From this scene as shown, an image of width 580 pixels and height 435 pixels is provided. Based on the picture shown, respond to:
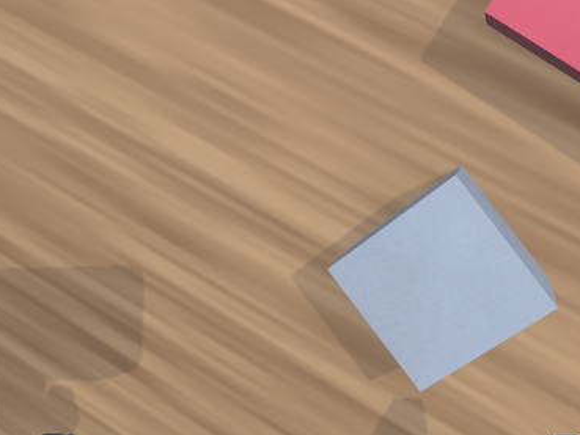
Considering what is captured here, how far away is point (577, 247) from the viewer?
6.10 inches

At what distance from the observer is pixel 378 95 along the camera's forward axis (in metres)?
0.164

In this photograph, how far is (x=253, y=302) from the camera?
0.186m

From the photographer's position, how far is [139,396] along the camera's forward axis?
0.673 ft

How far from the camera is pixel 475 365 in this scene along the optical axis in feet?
0.552

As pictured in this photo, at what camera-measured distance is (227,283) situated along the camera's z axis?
18.8 cm

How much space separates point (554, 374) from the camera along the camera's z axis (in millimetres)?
162

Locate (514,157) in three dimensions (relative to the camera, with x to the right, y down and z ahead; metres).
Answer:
(0.057, -0.015, 0.156)

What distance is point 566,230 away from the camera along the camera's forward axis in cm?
15.5

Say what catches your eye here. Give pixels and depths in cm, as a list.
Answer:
- block (444, 280): 14.3 cm

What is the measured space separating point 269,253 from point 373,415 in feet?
0.183

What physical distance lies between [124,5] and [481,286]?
0.411 ft

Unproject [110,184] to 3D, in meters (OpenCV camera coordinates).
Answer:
(-0.054, -0.010, 0.194)
